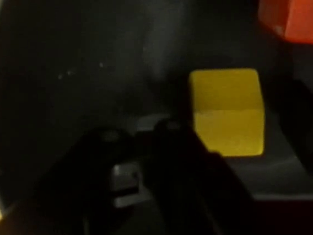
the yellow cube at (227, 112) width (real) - 25 mm
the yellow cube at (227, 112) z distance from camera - 140 mm
